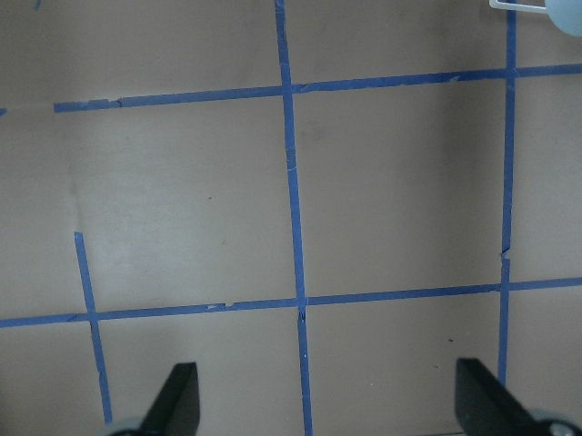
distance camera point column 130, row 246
0.481m

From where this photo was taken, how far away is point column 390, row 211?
0.475m

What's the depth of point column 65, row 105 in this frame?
0.451m

